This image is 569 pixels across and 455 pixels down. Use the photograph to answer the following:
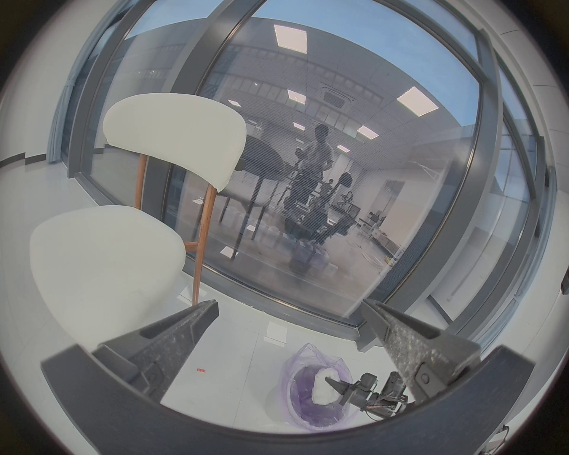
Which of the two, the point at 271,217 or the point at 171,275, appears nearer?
the point at 171,275

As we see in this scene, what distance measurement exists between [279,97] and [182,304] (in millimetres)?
1049

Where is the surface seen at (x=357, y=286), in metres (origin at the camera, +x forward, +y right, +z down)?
(0.793, 0.418, 0.332)

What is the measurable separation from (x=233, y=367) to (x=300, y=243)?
0.628 metres

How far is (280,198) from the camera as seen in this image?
0.674 meters

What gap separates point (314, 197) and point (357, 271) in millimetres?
463

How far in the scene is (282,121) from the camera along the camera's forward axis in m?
0.572

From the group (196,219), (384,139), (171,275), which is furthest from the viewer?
(196,219)

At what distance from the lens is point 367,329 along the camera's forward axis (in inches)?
30.97

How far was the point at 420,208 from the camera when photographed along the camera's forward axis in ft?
2.023

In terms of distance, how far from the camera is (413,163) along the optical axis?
557 mm

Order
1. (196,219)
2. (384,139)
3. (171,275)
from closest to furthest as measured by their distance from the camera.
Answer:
(171,275), (384,139), (196,219)

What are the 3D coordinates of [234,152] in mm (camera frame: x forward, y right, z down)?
(264, -93, -142)

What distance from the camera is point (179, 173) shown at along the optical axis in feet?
2.217

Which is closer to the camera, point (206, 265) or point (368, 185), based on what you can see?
point (368, 185)

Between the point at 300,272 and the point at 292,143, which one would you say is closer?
the point at 292,143

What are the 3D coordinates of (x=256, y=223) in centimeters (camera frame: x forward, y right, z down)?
(72.7, -13.3, -2.1)

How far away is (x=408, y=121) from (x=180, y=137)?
0.896m

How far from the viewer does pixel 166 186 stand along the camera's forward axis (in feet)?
2.223

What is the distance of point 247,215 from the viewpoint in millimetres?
718

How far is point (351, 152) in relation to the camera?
0.585 metres

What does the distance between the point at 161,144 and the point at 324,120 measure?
23.59 inches

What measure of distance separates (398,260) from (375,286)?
7.85 inches
